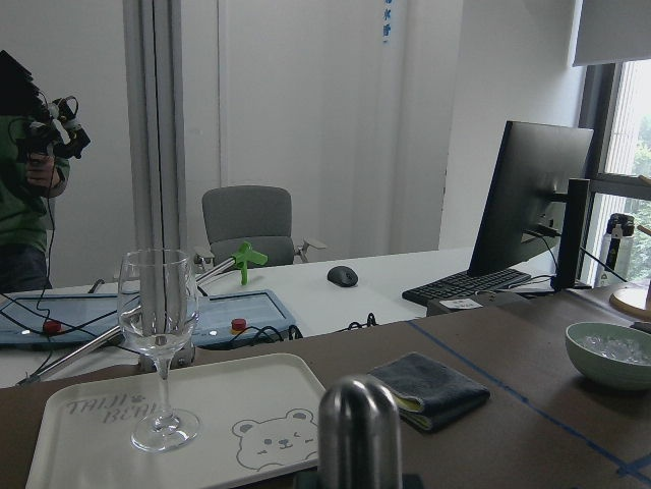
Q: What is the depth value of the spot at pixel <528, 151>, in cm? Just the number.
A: 97.8
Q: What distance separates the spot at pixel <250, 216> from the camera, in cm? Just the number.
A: 234.0
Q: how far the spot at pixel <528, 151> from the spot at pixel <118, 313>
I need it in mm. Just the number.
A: 850
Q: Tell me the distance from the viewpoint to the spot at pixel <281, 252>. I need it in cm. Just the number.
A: 240.6
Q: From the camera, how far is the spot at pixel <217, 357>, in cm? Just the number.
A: 68.1
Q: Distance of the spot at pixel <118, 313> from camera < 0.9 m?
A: Yes
